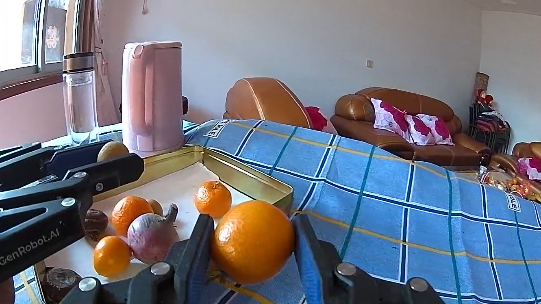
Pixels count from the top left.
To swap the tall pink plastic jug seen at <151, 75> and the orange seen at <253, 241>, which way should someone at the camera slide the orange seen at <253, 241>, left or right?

left

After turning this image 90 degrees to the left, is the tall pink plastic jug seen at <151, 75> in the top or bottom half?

bottom

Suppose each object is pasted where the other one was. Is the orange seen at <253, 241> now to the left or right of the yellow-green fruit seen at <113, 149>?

left

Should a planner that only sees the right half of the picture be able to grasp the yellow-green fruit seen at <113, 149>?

no

